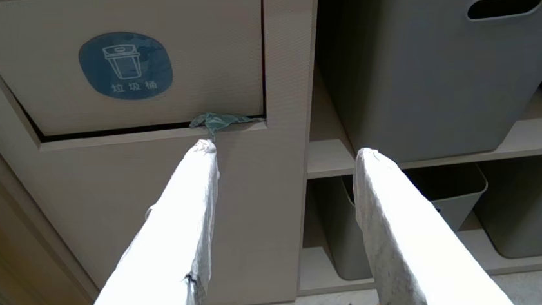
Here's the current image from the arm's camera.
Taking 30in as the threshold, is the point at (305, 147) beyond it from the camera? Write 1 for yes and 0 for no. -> 0
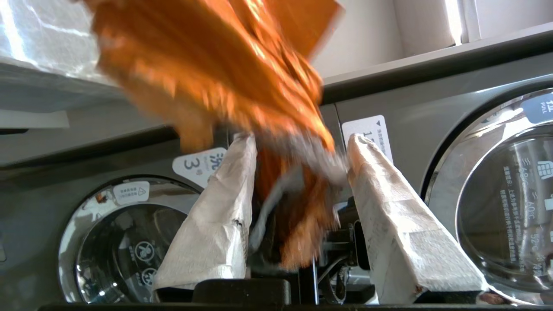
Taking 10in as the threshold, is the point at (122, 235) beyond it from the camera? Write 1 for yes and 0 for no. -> 1
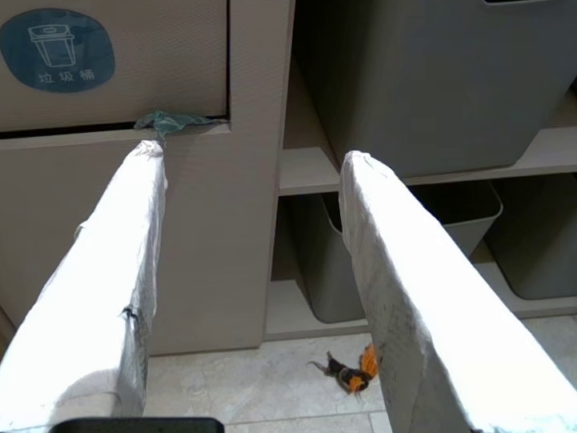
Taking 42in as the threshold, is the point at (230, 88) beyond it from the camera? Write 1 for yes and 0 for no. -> 0
